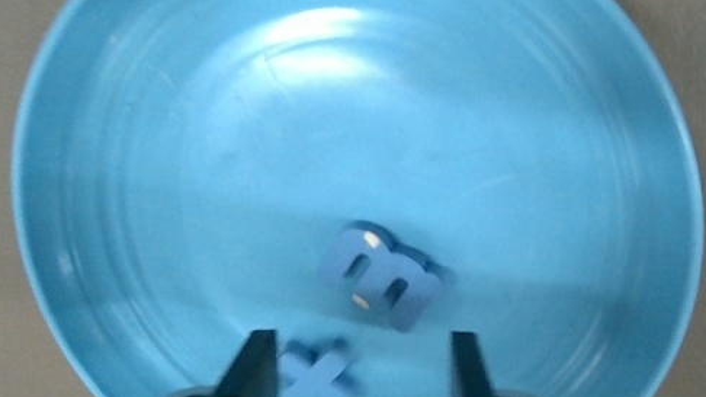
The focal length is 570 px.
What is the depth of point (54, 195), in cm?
17.6
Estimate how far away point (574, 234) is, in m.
0.168
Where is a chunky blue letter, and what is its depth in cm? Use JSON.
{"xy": [381, 275], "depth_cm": 17.7}
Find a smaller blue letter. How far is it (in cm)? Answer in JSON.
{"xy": [318, 365], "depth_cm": 19.4}
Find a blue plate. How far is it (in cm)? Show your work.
Position in the image: (189, 74)
Endpoints: (47, 320), (653, 55)
Size in pixels = √((653 - 47)² + (320 - 55)²) = 661 px
Physical size ≈ 19.5 cm
Depth = focal length × physical size / size in pixels = 570 × 19.5 / 661 = 16.8 cm
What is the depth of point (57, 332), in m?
0.180
